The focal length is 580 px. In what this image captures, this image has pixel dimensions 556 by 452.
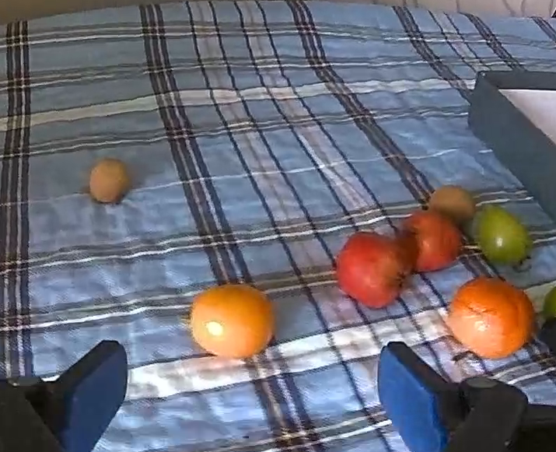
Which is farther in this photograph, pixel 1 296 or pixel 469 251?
pixel 469 251

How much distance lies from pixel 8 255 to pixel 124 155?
100 mm

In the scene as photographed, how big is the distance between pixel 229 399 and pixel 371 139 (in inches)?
8.18

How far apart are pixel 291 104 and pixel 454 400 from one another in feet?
1.04

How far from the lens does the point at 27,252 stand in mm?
276

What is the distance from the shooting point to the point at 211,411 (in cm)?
22.1

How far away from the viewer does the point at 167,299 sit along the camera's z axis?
10.27 inches

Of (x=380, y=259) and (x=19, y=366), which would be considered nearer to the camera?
(x=19, y=366)

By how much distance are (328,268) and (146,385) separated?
0.11 m

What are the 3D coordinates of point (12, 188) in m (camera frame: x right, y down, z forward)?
(-0.153, -0.021, 0.311)

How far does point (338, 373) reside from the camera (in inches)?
9.38

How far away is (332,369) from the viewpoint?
9.43 inches

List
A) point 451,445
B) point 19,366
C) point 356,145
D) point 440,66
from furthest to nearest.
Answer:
point 440,66 → point 356,145 → point 19,366 → point 451,445

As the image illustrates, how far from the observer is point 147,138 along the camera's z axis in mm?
357

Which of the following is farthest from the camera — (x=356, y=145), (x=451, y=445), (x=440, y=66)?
(x=440, y=66)

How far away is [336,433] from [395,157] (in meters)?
0.19

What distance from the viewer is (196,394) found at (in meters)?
0.23

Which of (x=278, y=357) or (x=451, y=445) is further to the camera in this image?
(x=278, y=357)

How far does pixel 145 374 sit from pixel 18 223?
0.12 metres

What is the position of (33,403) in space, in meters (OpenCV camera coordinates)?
(-0.045, 0.033, 0.098)

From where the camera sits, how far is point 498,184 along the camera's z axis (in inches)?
13.71

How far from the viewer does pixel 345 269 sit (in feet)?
0.86

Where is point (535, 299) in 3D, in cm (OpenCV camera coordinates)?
(13.2, 3.8, 27.7)
